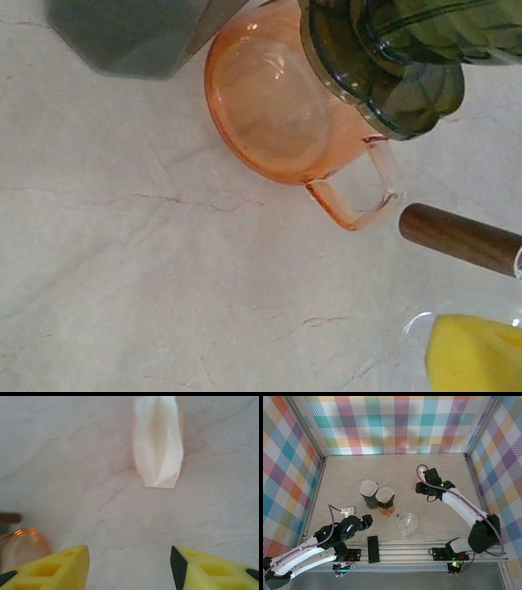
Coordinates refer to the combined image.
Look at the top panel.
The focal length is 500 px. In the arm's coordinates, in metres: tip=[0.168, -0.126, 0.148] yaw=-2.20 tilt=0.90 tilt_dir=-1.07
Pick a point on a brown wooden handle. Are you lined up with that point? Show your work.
Brown wooden handle: at (458, 235)
Where the gripper would land, going straight down: (35, 334)
Error right in the picture ~ 0.188 m
Error up in the picture ~ 0.046 m
Picture right, in the arm's axes = (cos(yaw), sin(yaw)) = (cos(-2.20), sin(-2.20)) = (-0.589, -0.808)
Picture up, in the arm's axes = (-sin(yaw), cos(yaw)) = (0.808, -0.589)
Move = error right * picture right + error up * picture up = 0.188 * (-0.589, -0.808) + 0.046 * (0.808, -0.589) = (-0.074, -0.179) m
New position = tip + move = (0.168, -0.126) + (-0.074, -0.179) = (0.094, -0.305) m
Length of the move = sqrt((-0.074)**2 + (-0.179)**2) = 0.194 m
Lined up (within 0.02 m)? 0.194 >= 0.02, so no
